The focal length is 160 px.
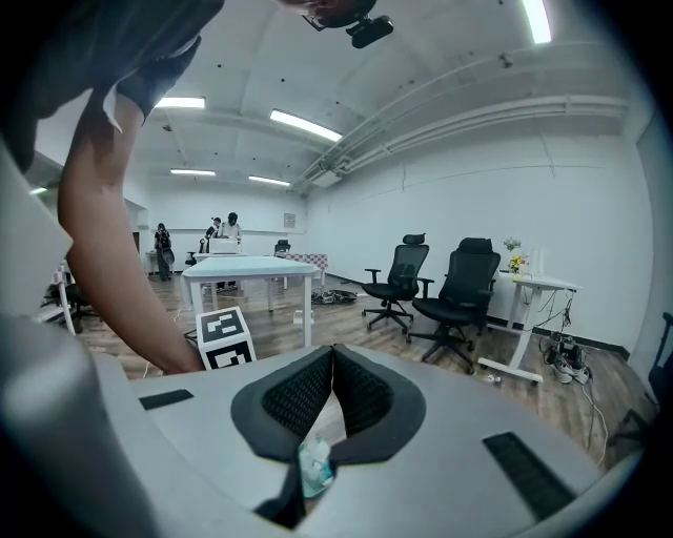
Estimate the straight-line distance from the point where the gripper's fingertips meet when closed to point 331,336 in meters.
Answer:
1.548

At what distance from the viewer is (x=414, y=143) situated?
2.020 m

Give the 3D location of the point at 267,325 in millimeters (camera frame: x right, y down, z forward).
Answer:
(-773, 678, 1687)

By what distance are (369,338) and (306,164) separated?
15.290ft

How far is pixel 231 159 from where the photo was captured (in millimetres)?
3514

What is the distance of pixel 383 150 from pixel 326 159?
155.1cm

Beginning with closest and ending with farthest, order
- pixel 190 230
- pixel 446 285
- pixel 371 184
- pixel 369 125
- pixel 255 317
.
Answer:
pixel 446 285 < pixel 255 317 < pixel 369 125 < pixel 371 184 < pixel 190 230

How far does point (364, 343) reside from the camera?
140.4cm

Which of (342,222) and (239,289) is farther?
(342,222)

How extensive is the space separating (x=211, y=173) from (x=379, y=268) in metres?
4.734

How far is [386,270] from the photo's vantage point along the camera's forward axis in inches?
122.61

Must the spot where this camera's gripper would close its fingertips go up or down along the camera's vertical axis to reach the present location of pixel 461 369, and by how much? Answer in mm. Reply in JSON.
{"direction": "down", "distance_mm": 754}

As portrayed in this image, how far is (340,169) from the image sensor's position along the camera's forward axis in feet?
11.302

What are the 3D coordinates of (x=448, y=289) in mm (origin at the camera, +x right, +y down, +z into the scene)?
(1125, 226, 1358)

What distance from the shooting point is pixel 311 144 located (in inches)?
120.89

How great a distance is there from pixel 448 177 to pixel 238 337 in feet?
9.988

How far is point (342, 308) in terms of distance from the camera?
2281mm

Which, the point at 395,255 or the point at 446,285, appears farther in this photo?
the point at 395,255

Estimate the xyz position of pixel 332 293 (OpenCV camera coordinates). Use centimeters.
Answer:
(-2.8, 43.7, 252.2)

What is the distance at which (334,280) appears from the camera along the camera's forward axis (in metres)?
4.276

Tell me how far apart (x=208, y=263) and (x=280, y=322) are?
3.574 ft

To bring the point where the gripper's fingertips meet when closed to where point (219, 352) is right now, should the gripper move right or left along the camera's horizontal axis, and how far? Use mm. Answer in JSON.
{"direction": "left", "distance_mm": 130}

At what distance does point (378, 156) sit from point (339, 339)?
3.144 metres

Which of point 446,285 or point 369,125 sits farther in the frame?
point 369,125

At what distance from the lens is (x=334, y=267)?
4.542 metres

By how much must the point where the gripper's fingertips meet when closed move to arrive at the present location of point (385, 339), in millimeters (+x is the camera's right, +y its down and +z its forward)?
(511, 675, 1339)

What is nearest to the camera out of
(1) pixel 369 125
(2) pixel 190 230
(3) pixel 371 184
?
(1) pixel 369 125
